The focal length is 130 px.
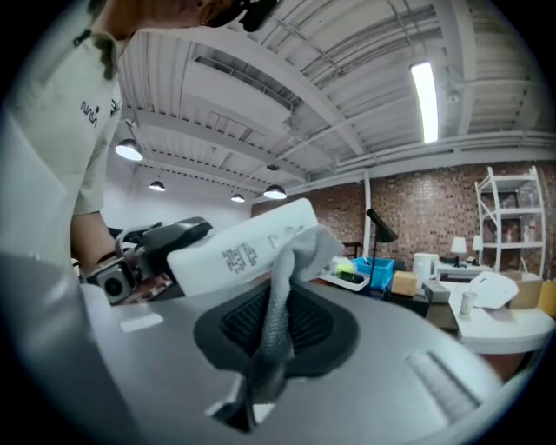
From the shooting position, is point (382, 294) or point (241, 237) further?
point (382, 294)

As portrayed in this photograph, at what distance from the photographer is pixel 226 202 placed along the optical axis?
5367mm

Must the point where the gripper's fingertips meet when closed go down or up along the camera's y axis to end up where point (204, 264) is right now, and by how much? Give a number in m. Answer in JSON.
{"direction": "up", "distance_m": 0.020}

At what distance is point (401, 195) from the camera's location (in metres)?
1.815

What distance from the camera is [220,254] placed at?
0.270 ft

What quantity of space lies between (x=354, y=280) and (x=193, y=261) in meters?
0.729

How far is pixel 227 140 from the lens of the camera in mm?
2249

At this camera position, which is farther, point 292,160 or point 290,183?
point 290,183

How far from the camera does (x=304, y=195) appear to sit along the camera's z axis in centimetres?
374.3

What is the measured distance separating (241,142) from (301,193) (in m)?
2.199

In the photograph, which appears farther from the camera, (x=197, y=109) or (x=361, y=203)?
(x=361, y=203)

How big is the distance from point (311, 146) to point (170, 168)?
4671 mm

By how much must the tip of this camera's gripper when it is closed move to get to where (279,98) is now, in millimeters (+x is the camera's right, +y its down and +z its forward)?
(-30, -1575, 1243)

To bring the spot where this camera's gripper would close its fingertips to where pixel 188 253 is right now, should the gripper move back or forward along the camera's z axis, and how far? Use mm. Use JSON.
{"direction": "back", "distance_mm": 30}

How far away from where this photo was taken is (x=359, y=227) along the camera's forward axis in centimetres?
240.7

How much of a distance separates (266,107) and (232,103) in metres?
0.430

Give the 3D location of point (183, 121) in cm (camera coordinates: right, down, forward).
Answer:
(-178.2, -172.1, 171.0)

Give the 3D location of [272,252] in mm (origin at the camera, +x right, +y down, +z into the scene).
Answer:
(-7, 26, 91)

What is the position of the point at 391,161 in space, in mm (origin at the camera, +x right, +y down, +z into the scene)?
(2100, -1057, 1961)

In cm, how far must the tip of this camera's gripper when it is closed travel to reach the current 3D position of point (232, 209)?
587.1

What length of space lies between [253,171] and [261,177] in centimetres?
44.1

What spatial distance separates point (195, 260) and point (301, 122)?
2417mm

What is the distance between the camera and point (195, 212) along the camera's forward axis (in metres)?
4.560

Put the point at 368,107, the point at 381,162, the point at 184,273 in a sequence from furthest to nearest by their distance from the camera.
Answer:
the point at 381,162 > the point at 368,107 > the point at 184,273

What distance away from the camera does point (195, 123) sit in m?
1.841

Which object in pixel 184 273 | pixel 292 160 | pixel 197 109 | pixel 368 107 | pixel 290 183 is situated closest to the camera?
pixel 184 273

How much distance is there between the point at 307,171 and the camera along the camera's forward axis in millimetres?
3609
